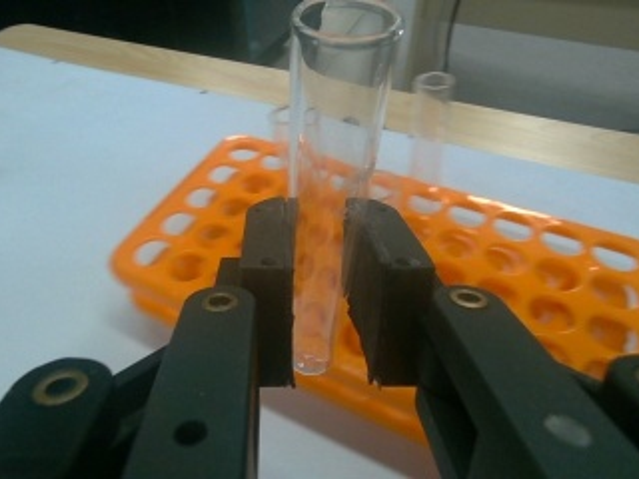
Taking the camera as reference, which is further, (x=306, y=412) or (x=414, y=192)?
(x=414, y=192)

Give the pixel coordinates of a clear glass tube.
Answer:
[324, 150]

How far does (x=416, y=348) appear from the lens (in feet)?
0.271

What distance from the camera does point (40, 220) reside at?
0.295 metres

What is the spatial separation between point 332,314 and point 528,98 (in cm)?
184.0

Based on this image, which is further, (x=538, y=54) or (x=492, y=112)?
(x=538, y=54)

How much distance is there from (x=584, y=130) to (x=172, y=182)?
359 mm

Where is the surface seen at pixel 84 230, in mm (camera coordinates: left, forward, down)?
(162, 288, -6)

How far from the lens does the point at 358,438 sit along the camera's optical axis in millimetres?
199

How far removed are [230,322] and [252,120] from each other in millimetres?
334

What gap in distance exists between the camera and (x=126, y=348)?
8.98 inches

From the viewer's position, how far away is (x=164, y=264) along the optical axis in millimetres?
207

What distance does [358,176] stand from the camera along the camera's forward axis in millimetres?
73

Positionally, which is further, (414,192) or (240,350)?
(414,192)

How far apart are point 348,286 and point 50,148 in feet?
1.183

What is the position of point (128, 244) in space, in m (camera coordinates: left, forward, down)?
(0.098, 0.215, 0.003)

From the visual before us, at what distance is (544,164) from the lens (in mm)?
335

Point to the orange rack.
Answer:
(504, 300)

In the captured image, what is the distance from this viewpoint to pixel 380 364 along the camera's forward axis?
8.4 centimetres
